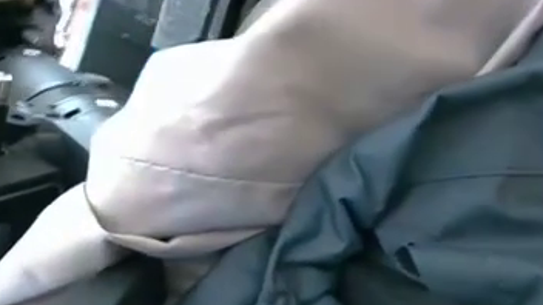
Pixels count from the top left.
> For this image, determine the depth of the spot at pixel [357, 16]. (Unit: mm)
Approx. 90 millimeters
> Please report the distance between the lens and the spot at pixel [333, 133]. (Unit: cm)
Approx. 9.6 centimeters
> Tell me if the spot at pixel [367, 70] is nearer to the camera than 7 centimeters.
No
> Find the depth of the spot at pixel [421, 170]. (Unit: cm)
Approx. 9.4 centimeters
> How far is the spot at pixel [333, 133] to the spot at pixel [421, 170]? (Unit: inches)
Approx. 0.7 inches
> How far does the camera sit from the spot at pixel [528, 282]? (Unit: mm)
Approx. 82 millimeters
